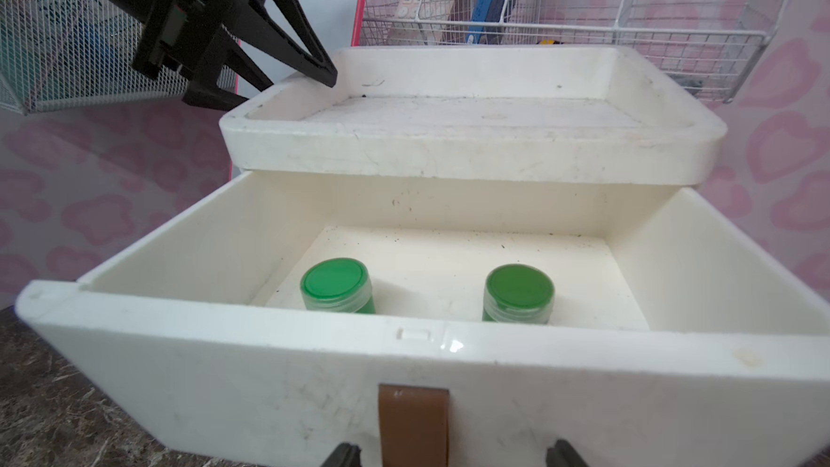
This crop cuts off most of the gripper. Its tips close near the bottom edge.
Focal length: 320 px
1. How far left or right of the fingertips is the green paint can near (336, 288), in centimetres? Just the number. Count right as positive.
-5.5
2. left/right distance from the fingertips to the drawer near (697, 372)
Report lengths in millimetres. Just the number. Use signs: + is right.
+60
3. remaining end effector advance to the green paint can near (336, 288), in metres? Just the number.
0.072
